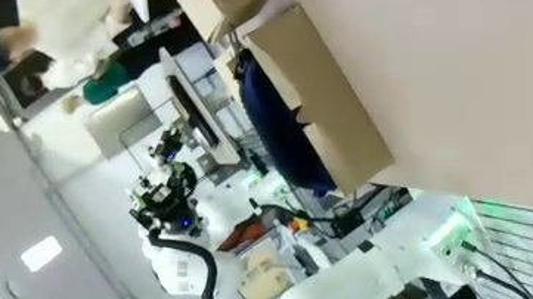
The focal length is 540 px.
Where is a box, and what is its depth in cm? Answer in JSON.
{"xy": [332, 97], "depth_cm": 66.0}
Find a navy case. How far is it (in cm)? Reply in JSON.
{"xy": [272, 128], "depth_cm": 68.6}
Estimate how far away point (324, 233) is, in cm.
250.4
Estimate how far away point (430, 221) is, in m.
0.941
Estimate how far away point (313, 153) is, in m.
0.717
